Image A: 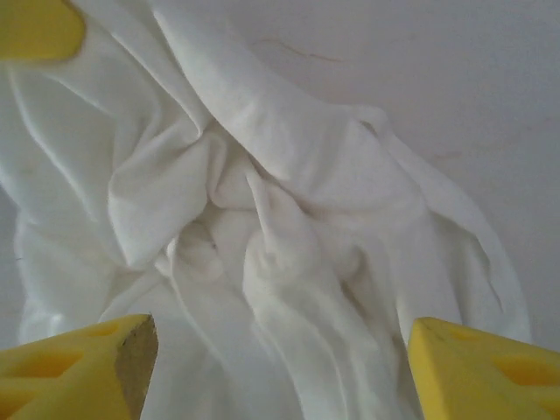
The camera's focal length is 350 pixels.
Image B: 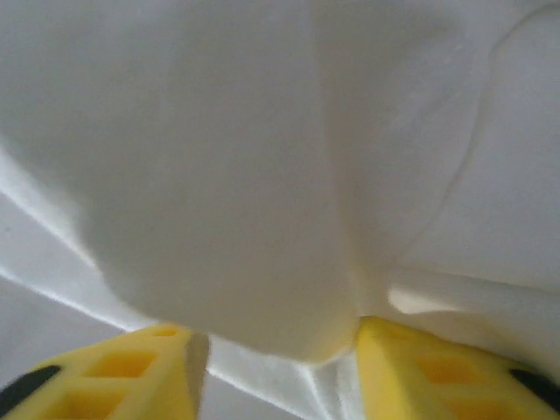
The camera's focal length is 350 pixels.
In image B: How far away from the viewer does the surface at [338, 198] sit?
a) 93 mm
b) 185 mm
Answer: a
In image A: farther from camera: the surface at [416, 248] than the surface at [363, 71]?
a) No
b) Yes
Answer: a
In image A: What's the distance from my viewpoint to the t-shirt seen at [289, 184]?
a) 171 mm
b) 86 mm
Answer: a
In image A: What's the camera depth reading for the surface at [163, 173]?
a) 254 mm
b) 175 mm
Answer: b
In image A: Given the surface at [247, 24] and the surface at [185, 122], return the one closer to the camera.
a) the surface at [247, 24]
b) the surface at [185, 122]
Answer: b
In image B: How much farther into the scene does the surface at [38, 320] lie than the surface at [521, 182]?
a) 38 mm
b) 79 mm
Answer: b
